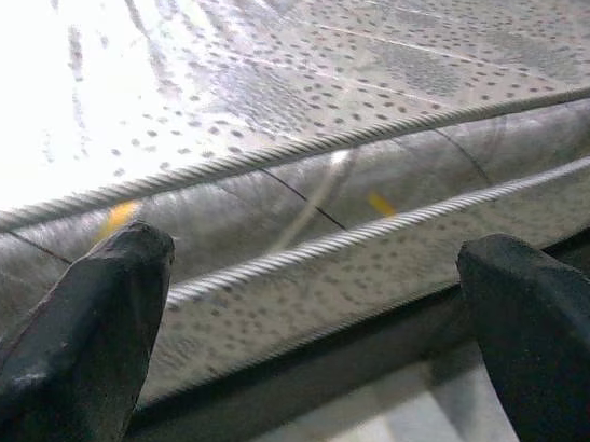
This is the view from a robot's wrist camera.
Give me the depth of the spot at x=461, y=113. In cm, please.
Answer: Roughly 35.9 centimetres
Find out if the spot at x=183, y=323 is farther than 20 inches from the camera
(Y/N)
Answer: N
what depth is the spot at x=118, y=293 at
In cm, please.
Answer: Roughly 6.9 centimetres
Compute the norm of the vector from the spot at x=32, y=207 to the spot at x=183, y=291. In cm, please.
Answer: Roughly 10.0 centimetres
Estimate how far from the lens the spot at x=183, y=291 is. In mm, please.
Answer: Roughly 281 millimetres
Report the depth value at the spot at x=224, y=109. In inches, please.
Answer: Roughly 13.0 inches
